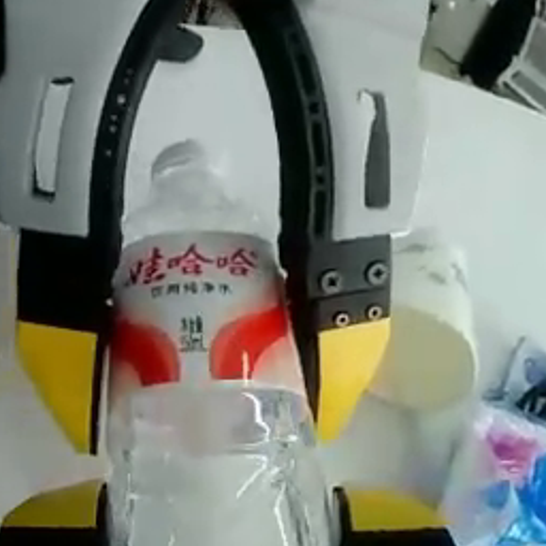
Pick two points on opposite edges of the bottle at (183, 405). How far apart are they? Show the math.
Physical size ≈ 4.6 cm
Edges: (110, 408), (306, 401)
Apparent size = √((306 − 110)² + (408 − 401)²) = 196 px
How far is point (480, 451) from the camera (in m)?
0.160
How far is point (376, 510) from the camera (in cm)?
9.0
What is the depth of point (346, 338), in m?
0.110
